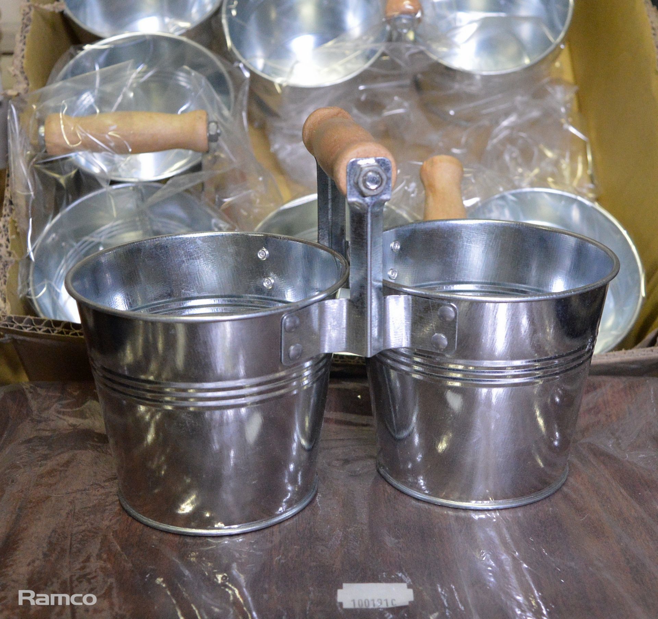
How broad is the galvanized metal double bucket near <283, 321>? Answer in centimetres. -> 23
What size is the bucket rim near <206, 318> along its longest edge? Answer in centimetres. -> 12
How far is the bucket rim near <206, 318> from the metal bucket near <208, 374>? Answer in centimetres. -> 3
is the metal bucket near <208, 374> thinner than 9 cm across
Write 1 for yes and 0 for no. -> 0
